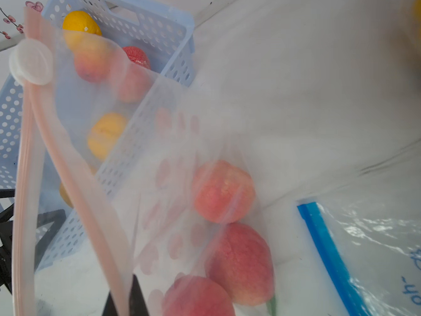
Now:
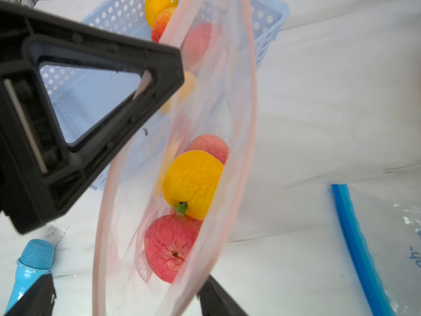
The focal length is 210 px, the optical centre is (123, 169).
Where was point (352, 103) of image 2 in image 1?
[308, 90]
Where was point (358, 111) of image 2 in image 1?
[317, 99]
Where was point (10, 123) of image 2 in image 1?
moved
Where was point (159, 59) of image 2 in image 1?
moved
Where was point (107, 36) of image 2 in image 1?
moved
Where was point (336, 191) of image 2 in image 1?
[305, 215]
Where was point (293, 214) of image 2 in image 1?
hidden
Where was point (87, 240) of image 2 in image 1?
[72, 310]
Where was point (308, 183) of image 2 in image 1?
[273, 207]
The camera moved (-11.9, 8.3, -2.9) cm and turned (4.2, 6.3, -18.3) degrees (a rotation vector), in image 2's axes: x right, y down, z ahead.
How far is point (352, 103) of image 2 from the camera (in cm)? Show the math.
Match in image 1: (308, 90)
Lens distortion: small, but non-square pixels can throw off triangulation
Depth by eye ≈ 27.8 cm
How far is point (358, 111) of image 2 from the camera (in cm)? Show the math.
Match in image 1: (317, 99)
Lens distortion: small, but non-square pixels can throw off triangulation
Depth by eye ≈ 27.3 cm
